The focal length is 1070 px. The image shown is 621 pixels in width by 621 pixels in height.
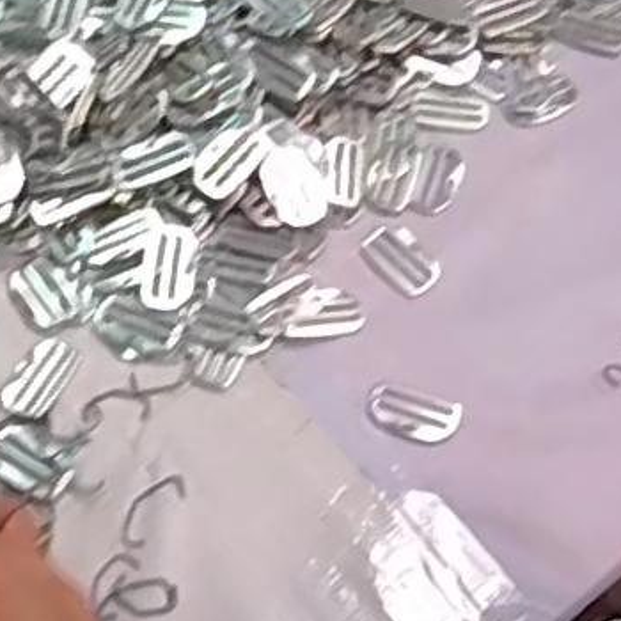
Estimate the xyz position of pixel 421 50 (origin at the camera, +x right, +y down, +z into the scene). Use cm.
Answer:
(6.8, -15.6, 65.7)

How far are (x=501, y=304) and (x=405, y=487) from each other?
121mm

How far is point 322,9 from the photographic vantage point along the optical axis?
644 millimetres

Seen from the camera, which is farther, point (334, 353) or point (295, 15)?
point (295, 15)

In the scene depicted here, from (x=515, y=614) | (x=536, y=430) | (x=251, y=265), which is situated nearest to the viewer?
(x=515, y=614)

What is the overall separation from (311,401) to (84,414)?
0.118 meters

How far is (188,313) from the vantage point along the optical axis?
1.925 ft

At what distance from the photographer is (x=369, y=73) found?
652mm

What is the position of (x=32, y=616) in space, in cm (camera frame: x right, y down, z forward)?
(-10.4, 11.5, 40.2)

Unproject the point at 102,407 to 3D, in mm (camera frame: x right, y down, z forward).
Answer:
(-108, 51, 566)

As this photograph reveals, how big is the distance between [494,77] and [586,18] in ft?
0.247

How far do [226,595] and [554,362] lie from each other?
212mm

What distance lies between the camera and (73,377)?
574mm

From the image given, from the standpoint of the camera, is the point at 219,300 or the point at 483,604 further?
the point at 219,300

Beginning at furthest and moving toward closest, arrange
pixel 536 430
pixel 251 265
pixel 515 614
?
pixel 251 265 → pixel 536 430 → pixel 515 614

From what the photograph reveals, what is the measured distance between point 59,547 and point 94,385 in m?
0.088

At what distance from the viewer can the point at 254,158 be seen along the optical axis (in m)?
0.616

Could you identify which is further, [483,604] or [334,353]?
[334,353]

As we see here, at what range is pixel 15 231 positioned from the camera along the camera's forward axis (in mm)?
613

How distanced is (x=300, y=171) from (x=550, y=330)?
168mm

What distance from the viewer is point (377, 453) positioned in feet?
1.788

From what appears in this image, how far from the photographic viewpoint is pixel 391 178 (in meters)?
0.625

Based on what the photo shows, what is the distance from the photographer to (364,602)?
20.06 inches
